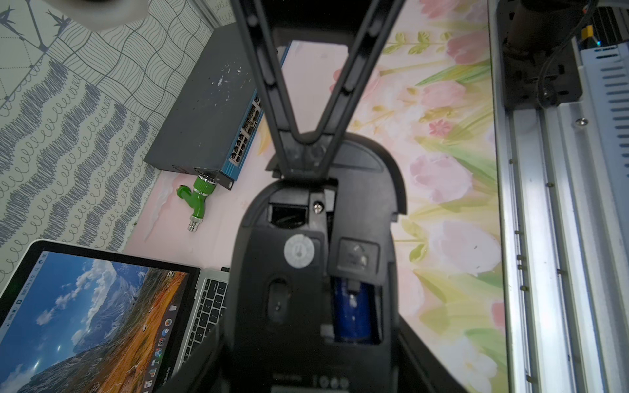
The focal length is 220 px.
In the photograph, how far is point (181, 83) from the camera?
662mm

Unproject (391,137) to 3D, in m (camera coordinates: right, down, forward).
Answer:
(0.129, -0.080, 0.349)

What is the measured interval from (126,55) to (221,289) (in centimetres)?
57.8

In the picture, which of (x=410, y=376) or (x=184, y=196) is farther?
(x=184, y=196)

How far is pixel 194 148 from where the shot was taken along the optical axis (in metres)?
0.481

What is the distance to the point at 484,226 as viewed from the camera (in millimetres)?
257

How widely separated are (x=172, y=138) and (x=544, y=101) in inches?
26.62

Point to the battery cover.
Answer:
(368,170)

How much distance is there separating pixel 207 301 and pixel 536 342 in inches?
16.25

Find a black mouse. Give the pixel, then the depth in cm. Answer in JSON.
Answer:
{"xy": [289, 290], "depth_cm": 6.9}

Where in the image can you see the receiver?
(225, 269)

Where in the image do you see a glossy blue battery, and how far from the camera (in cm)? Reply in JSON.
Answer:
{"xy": [350, 313], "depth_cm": 6.8}

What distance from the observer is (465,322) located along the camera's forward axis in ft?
0.762

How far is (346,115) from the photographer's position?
2.62 inches

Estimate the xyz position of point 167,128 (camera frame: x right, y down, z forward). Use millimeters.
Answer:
(-362, -148, 563)

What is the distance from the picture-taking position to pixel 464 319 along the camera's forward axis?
9.17 inches

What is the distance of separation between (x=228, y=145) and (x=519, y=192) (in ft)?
1.481

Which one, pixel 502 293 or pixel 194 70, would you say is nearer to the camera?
pixel 502 293

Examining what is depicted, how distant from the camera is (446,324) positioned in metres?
0.237

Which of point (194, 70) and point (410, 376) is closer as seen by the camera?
point (410, 376)

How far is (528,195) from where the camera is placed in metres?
0.251
